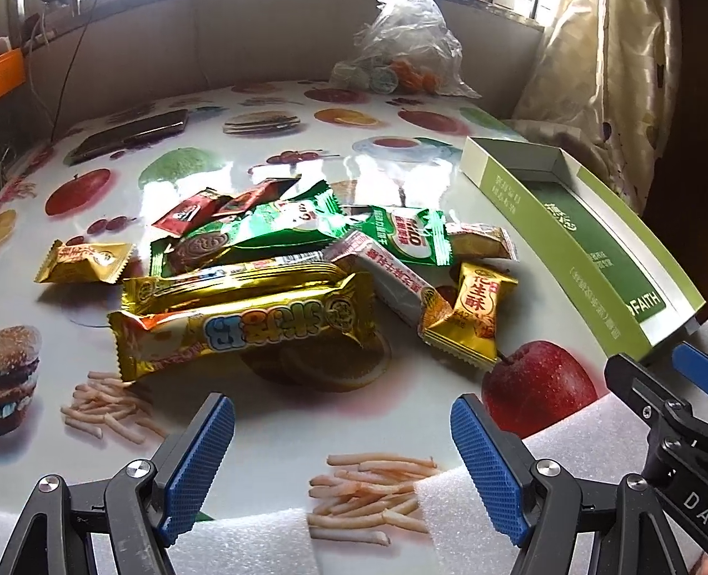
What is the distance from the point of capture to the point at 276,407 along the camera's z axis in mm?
146

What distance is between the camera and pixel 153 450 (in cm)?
12.2

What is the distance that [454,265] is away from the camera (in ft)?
0.715

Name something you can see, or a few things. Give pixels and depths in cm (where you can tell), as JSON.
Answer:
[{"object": "dark phone", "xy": [131, 136], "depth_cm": 32.8}, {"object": "long gold packet", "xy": [242, 334], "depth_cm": 14.6}, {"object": "small gold candy", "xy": [470, 314], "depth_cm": 16.7}, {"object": "clear plastic bag", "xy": [409, 42]}, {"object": "table", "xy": [287, 425], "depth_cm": 14.1}]

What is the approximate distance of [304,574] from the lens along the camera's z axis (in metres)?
0.095

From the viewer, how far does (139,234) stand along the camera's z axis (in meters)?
0.217

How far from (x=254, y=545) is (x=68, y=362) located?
0.145 meters

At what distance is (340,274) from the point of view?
17.5 cm

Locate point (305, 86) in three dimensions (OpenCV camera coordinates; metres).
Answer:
(-0.076, -0.332, 0.491)

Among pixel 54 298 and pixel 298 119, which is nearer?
pixel 54 298

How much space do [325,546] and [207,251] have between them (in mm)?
161

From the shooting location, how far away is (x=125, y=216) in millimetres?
230

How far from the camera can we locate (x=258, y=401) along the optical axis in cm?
14.6

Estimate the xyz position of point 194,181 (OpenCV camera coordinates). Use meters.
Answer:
(-0.138, -0.094, 0.265)

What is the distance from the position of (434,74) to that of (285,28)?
0.905 feet

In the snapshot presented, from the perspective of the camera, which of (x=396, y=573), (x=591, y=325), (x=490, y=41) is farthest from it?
(x=490, y=41)

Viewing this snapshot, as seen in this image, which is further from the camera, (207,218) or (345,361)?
(207,218)

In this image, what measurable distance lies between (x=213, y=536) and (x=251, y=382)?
0.075 meters
